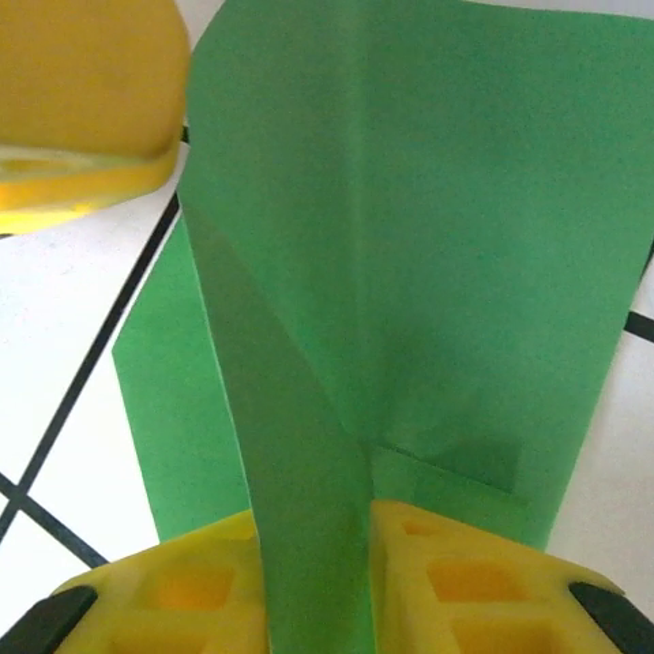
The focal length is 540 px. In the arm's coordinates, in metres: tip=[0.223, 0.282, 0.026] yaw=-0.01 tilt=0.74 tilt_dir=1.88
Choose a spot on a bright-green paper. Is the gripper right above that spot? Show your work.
Bright-green paper: at (427, 183)
Where the gripper would land: (327, 531)
Offset right in the picture ≈ 0.019 m
Offset up in the picture ≈ 0.068 m
Picture right, in the arm's axes = (cos(yaw), sin(yaw)) = (cos(-0.01), sin(-0.01)) = (1.000, -0.010)
Picture up, in the arm's axes = (-sin(yaw), cos(yaw)) = (0.010, 1.000)
Move = offset right * picture right + offset up * picture up = 0.019 * (1.000, -0.010) + 0.068 * (0.010, 1.000) = (0.020, 0.068) m
Target = tip + move = (0.223, 0.282) + (0.020, 0.068) = (0.243, 0.350) m
Length of the move = sqrt(0.020^2 + 0.068^2) = 0.071 m
Lined up (within 0.02 m)? 0.071 >= 0.02, so no
